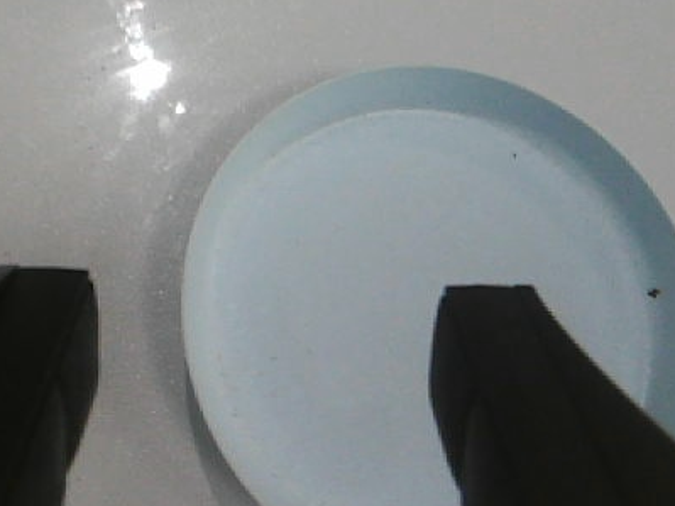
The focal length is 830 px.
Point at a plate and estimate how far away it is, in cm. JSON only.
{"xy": [396, 185], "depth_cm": 32.8}
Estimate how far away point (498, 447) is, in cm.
8.4
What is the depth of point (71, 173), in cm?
31.7
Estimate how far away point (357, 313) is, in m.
0.305
